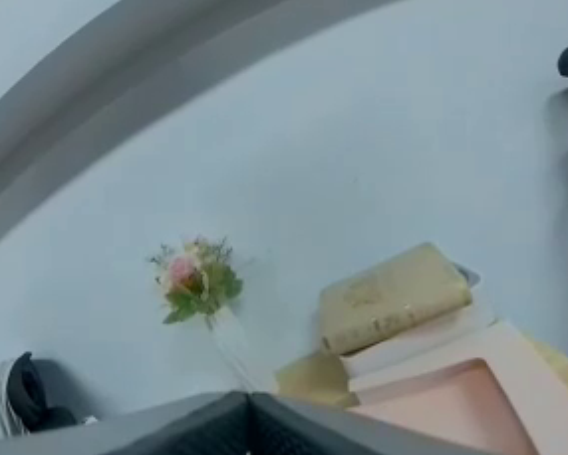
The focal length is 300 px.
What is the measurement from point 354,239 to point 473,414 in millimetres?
389

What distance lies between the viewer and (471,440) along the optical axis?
0.28 metres

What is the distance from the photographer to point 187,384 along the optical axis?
0.64 meters

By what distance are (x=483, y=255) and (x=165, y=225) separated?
2.374ft

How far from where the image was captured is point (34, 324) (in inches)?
23.76

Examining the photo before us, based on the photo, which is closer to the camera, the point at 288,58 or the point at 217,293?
the point at 217,293

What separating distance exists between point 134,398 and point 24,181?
2.004ft

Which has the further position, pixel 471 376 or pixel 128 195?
pixel 128 195

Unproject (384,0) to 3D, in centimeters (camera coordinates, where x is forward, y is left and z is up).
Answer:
(58.7, -23.6, 51.2)

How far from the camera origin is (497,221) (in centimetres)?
64.4

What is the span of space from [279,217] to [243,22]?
1.398 feet

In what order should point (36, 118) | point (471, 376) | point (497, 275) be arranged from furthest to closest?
1. point (497, 275)
2. point (36, 118)
3. point (471, 376)

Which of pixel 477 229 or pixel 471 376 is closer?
pixel 471 376

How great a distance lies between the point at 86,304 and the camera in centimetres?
60.6

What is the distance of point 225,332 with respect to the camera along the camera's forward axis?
21.27 inches

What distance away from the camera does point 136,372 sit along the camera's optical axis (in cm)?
62.8

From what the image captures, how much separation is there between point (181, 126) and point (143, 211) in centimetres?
19.8

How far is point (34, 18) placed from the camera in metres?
0.39

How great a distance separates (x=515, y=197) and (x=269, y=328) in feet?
2.17

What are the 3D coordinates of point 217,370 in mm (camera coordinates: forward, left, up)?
(638, 150, -332)

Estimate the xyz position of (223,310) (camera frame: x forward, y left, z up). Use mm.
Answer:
(544, 113, -158)

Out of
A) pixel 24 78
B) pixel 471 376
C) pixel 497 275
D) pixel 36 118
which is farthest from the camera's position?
pixel 497 275

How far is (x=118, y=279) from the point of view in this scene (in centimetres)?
60.5
